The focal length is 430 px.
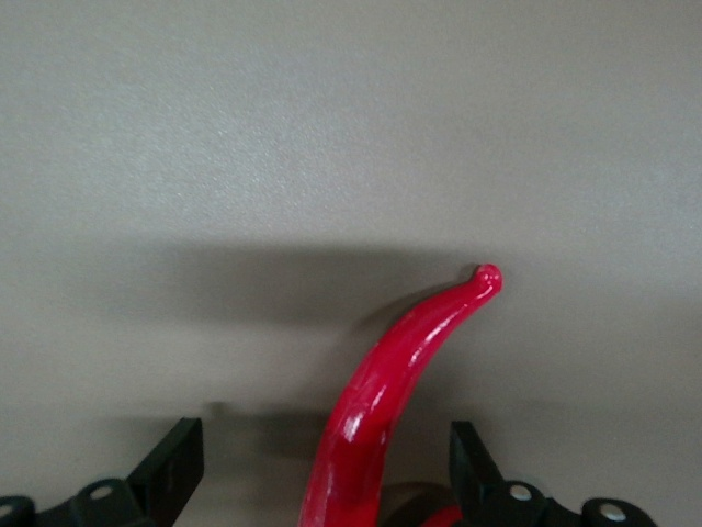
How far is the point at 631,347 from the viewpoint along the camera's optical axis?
0.182m

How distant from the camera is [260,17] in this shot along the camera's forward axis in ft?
0.482

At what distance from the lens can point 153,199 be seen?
14.9cm

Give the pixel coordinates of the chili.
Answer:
[384,395]

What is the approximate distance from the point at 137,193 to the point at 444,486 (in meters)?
0.167

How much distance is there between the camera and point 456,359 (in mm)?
171

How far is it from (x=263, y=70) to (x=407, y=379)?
0.397 feet

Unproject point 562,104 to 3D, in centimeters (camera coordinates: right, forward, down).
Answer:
(8.1, 16.5, -6.4)

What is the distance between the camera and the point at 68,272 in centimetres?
14.8

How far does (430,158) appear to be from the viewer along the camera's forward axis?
0.161 metres

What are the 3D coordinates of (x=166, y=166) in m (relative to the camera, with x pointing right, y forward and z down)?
(-0.066, 0.148, -0.036)

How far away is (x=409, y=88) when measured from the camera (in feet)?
0.513

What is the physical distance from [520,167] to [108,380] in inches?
6.87

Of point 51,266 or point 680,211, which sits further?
point 680,211

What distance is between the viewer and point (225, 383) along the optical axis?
0.158 metres

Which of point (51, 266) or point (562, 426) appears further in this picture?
point (562, 426)
